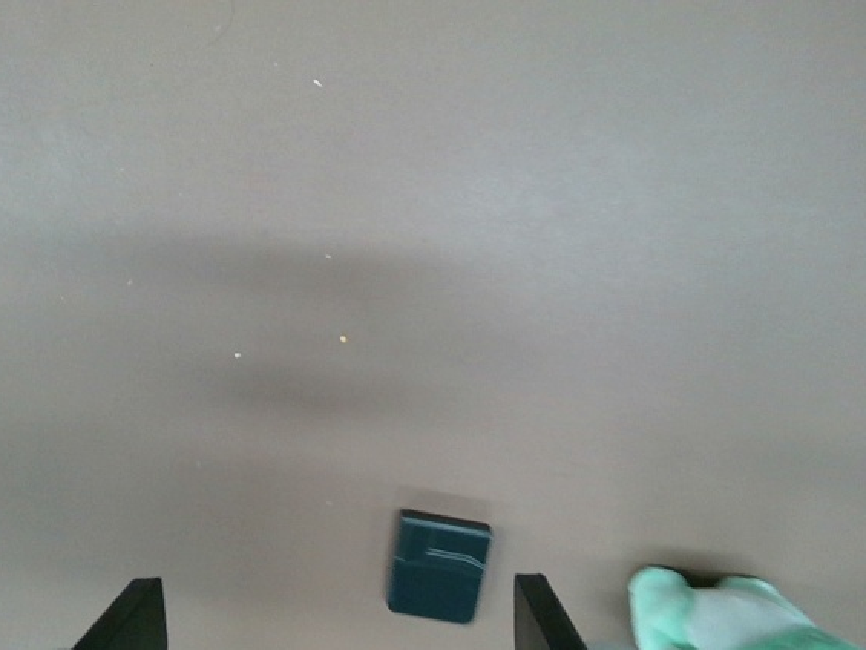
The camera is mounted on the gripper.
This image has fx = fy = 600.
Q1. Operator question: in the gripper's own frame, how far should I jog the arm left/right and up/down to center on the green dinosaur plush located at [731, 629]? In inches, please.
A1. right by 9.0 in, down by 4.8 in

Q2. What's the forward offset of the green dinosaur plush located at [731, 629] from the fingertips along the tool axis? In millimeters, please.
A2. about 183 mm

